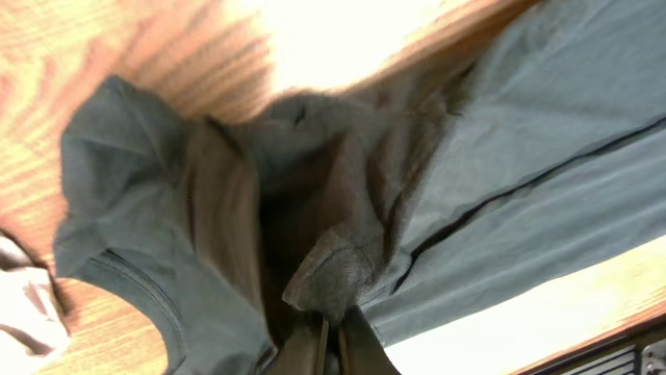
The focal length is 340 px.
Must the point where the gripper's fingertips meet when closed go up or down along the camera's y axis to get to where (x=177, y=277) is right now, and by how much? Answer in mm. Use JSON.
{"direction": "down", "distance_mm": 43}

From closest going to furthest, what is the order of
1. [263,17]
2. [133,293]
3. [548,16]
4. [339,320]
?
[339,320], [263,17], [548,16], [133,293]

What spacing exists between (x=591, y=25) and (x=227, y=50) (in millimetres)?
285

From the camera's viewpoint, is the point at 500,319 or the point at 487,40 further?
the point at 500,319

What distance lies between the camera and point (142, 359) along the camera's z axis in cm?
31.5

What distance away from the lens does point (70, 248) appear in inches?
10.20

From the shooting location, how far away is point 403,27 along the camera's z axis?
24.6 cm

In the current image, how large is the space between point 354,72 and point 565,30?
0.559 ft

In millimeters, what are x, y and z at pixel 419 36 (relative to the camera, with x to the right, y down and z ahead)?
(63, -112, 250)

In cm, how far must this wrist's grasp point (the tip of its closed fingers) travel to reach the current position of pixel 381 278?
21.7

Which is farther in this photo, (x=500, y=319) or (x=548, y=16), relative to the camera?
(x=500, y=319)

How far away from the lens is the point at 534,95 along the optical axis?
283mm

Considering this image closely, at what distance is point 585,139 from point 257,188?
298 mm

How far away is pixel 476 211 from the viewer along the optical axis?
0.32 metres

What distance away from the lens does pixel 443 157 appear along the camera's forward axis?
28.9cm

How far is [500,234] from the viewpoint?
1.087 feet

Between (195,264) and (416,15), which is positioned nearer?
(416,15)

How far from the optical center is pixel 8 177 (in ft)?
0.78

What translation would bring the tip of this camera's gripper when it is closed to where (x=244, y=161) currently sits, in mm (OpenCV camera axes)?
(-67, -53, 157)

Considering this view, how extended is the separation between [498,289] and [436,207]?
12.6cm

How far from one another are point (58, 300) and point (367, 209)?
26.7cm

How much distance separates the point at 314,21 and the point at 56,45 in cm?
16.7

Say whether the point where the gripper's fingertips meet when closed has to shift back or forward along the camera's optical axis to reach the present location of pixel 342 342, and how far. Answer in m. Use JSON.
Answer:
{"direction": "back", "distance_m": 0.030}

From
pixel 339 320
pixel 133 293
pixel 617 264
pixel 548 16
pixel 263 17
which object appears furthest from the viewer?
pixel 617 264

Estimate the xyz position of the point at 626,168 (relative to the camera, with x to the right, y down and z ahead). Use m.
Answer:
(0.288, -0.020, 0.329)

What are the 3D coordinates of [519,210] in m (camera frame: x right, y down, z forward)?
(0.178, 0.022, 0.324)

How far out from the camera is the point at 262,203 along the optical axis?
0.27 m
